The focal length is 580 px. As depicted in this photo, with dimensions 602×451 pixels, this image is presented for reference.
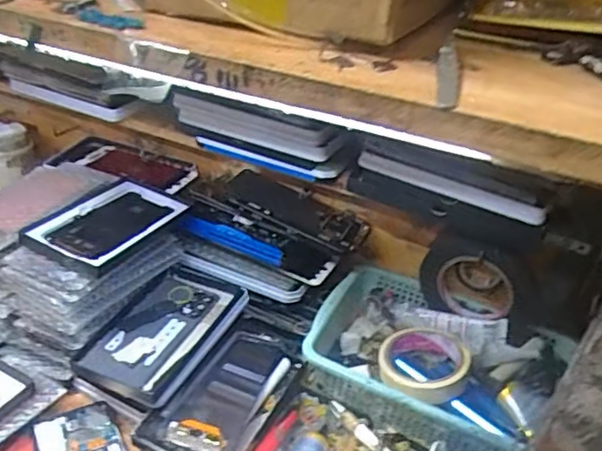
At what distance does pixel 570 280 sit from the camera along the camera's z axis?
65.6 centimetres

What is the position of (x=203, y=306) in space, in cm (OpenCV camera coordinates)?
(-10.7, 8.9, 63.2)

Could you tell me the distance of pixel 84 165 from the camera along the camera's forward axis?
2.287 feet

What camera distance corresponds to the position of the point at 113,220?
610mm

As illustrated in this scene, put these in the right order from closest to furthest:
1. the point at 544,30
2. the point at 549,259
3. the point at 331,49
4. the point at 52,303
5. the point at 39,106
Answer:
the point at 331,49 < the point at 544,30 < the point at 52,303 < the point at 549,259 < the point at 39,106

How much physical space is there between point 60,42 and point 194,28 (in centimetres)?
8.1

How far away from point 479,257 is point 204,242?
0.32 m

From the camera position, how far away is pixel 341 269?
2.319ft

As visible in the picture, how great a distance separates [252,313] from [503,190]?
0.33 m

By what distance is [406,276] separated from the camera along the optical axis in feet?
2.36

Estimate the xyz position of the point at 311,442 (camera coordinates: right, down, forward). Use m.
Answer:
(0.010, 0.203, 0.542)

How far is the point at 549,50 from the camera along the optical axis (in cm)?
37.2

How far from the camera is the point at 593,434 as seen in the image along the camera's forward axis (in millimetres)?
400

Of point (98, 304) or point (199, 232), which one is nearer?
point (98, 304)

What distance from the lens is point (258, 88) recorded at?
11.95 inches

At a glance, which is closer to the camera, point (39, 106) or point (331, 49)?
point (331, 49)

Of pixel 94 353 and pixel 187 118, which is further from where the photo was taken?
pixel 187 118

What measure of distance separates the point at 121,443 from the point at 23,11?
0.38m

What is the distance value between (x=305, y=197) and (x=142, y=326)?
247 millimetres

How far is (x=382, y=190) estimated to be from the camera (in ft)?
1.93

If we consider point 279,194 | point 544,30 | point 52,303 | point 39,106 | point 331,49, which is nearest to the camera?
point 331,49

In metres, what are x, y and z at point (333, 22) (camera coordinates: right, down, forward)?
(0.018, -0.118, 0.337)
